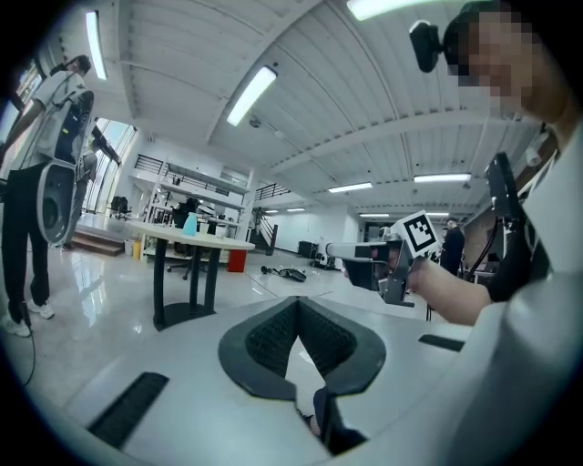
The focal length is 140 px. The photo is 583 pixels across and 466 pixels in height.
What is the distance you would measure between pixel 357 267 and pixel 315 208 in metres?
5.822

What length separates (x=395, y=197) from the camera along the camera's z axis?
3.858m

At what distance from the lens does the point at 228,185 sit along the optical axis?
114.48 inches

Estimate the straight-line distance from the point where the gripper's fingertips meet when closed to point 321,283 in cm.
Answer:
326.5

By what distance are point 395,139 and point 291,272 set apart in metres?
3.433

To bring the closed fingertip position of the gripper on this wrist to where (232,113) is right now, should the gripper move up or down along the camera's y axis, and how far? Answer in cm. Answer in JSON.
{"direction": "up", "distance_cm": 181.9}

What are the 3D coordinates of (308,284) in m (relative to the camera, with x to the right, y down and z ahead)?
(0.330, 1.171, 2.870)

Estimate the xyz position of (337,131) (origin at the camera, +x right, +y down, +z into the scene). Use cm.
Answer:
(79.3, -178.8, 208.4)

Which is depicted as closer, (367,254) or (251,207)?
(367,254)

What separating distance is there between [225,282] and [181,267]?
81.2 centimetres

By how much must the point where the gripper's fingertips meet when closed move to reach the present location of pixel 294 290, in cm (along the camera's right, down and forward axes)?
(1.8, 101.6, 221.5)

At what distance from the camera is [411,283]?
7.52 inches

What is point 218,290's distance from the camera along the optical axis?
1690 millimetres

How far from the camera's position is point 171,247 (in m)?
2.270

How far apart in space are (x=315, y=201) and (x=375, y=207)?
2545 mm

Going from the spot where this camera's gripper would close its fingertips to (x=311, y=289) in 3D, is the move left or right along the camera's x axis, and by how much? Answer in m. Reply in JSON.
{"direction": "right", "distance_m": 0.357}

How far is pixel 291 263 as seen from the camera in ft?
15.830

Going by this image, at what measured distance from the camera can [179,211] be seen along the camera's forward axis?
6.117ft

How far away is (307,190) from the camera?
4.941 m

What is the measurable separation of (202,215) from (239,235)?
1.026 meters

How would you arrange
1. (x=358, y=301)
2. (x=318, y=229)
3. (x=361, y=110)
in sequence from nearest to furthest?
(x=361, y=110)
(x=358, y=301)
(x=318, y=229)

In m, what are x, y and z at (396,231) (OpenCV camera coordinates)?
(0.186, 0.001, 0.213)

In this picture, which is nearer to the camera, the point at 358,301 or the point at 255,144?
the point at 358,301

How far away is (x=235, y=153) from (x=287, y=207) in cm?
361.7

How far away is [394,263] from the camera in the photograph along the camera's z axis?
193 mm

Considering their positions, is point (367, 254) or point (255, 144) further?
point (255, 144)

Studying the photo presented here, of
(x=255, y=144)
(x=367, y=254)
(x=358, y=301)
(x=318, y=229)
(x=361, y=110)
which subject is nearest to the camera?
(x=367, y=254)
